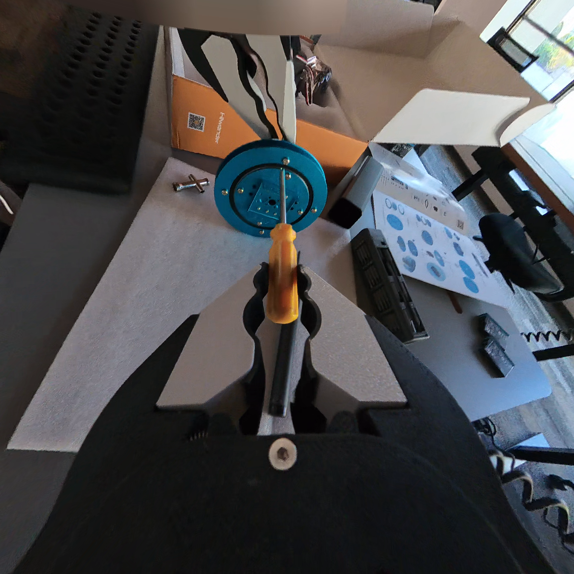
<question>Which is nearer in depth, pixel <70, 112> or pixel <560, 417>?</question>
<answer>pixel <70, 112></answer>
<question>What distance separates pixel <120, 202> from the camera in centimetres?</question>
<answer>25.7</answer>
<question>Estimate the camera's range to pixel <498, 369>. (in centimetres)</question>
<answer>38.2</answer>
